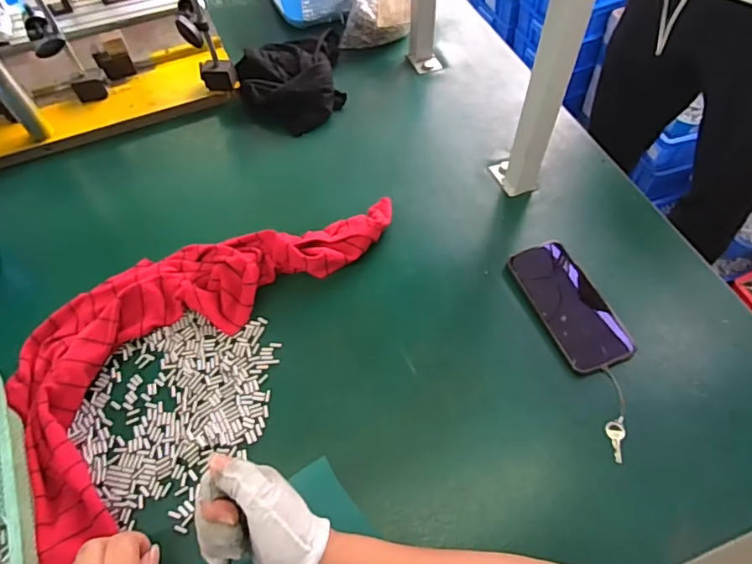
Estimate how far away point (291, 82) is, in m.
0.780
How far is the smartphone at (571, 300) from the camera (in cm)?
57.8
